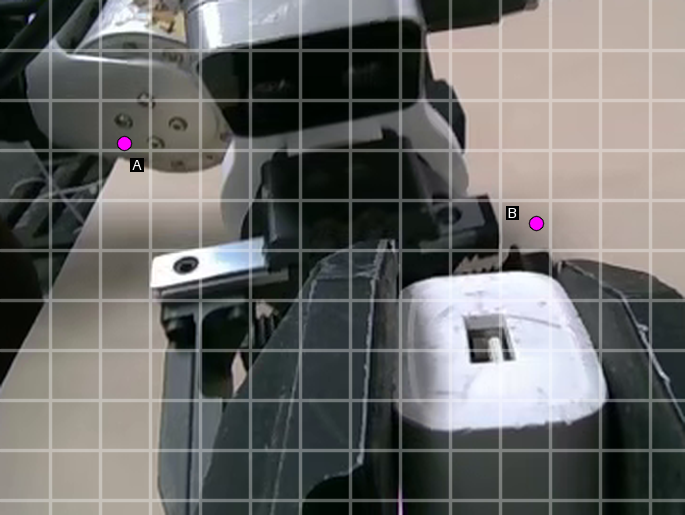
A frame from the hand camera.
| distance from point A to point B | 14.6 cm |
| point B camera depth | 26.9 cm |
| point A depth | 25.8 cm |
